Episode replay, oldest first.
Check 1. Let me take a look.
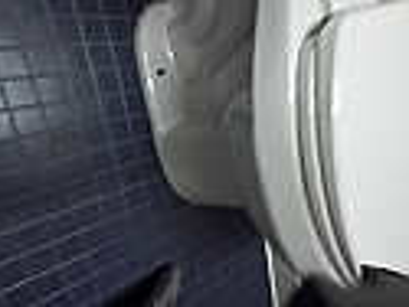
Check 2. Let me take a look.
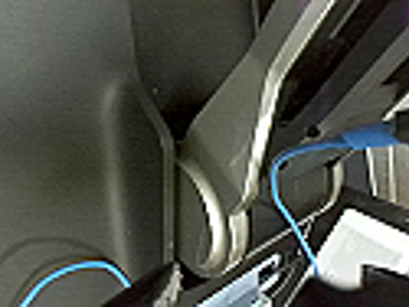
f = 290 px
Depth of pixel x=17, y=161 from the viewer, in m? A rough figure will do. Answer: Approx. 0.20 meters
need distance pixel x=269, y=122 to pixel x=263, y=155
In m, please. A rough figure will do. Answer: Approx. 0.02 meters
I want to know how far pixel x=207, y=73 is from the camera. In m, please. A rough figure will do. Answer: Approx. 0.33 meters
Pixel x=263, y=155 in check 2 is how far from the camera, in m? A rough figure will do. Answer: Approx. 0.20 meters
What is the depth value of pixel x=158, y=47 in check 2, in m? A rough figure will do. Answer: Approx. 0.29 meters
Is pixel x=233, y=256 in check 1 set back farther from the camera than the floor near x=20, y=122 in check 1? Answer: Yes
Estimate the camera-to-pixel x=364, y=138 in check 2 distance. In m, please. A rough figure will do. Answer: Approx. 0.11 meters
